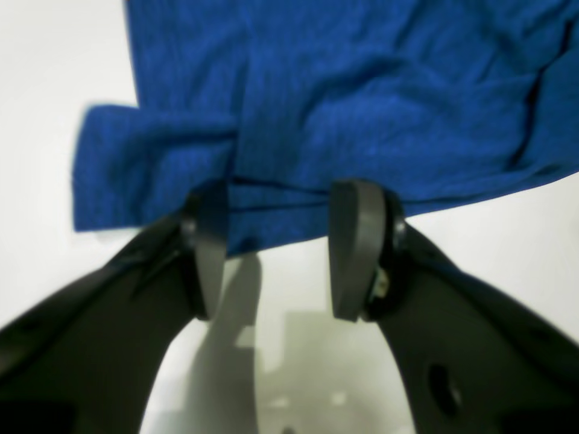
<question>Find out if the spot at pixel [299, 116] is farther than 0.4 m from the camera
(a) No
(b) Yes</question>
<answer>(a)</answer>
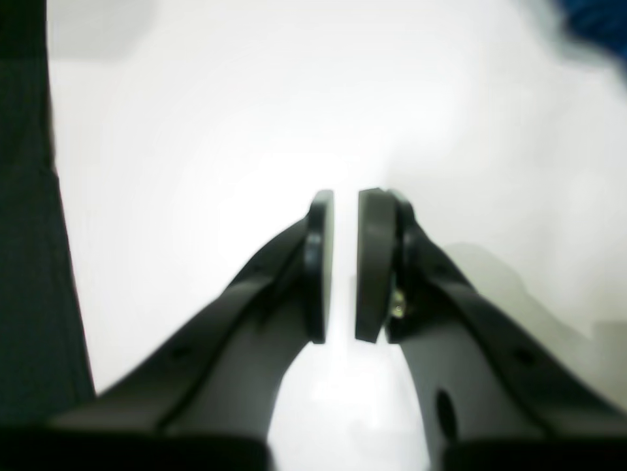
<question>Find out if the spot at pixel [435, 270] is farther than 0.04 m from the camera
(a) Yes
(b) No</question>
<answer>(a)</answer>
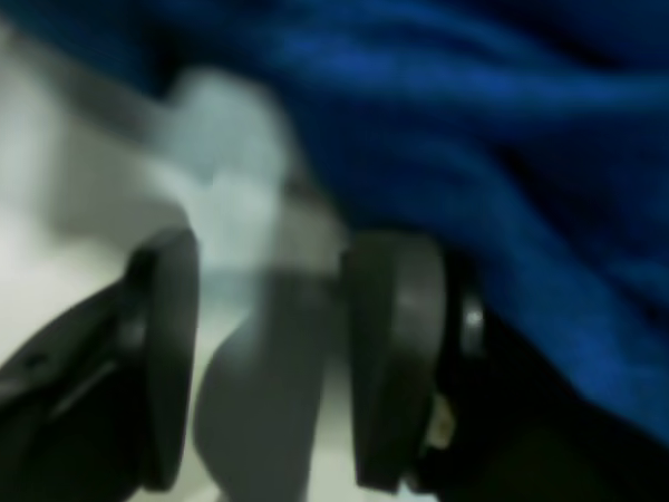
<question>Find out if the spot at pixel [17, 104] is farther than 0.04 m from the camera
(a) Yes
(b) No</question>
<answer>(a)</answer>
